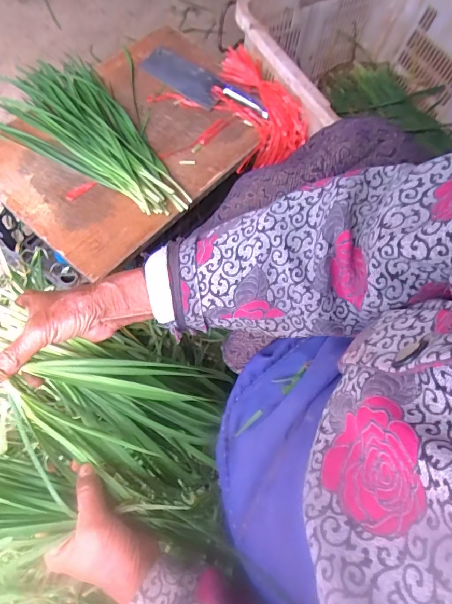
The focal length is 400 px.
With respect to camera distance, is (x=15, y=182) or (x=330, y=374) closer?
(x=330, y=374)

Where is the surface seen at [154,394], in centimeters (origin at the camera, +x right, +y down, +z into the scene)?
(-7.3, 9.4, 40.7)

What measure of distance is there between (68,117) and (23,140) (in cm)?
9.0

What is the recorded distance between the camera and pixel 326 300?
1.174 feet

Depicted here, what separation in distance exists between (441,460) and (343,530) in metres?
0.070

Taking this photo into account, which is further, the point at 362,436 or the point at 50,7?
the point at 50,7

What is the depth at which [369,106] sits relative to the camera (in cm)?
108.8

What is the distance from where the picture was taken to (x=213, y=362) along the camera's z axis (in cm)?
72.9

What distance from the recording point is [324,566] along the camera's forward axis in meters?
0.215

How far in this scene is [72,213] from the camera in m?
0.656

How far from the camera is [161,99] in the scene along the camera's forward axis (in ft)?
2.529

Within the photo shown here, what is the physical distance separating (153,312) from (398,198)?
23.2cm

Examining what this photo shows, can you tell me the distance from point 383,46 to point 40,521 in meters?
1.246

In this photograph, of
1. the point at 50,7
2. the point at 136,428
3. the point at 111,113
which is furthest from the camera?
the point at 50,7

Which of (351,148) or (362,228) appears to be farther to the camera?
(351,148)

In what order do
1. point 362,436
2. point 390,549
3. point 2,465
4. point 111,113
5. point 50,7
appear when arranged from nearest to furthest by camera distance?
1. point 390,549
2. point 362,436
3. point 2,465
4. point 111,113
5. point 50,7

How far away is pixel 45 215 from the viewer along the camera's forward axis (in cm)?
65.2

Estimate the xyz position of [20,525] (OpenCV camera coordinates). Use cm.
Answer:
(-17.4, 18.9, 33.2)

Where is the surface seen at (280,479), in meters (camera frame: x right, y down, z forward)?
(0.049, 0.163, 0.370)

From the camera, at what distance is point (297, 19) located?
0.956 meters

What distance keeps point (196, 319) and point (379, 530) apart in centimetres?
23.0

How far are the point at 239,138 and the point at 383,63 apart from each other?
593 mm

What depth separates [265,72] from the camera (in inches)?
32.28
